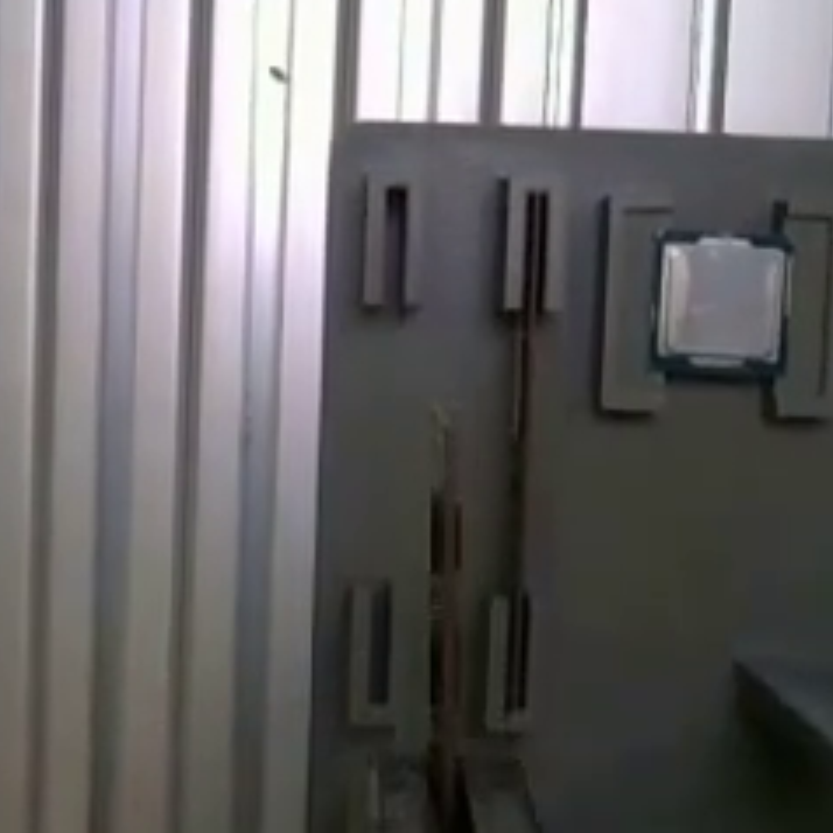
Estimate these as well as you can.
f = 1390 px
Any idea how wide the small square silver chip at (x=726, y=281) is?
0.034 m
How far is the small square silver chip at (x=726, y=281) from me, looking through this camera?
0.363 m
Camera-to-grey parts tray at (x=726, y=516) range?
0.379 m
